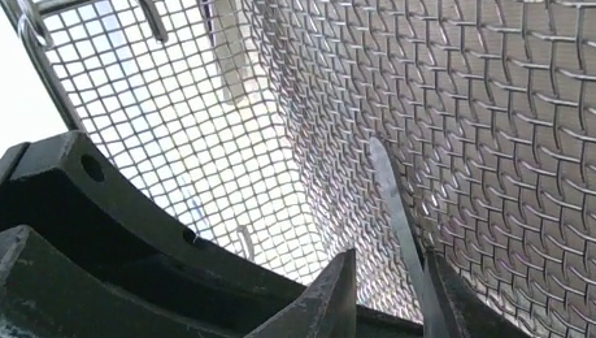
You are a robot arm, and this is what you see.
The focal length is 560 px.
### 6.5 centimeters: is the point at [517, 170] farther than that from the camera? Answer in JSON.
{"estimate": true}

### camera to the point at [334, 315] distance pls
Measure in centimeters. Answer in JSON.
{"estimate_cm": 9.8}

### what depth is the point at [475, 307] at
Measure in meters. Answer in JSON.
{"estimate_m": 0.098}

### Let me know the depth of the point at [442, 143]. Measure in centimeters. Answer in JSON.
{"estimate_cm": 12.6}

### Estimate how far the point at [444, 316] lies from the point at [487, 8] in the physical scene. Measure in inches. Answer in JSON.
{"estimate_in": 2.2}

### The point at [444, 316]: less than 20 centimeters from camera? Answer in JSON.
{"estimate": true}

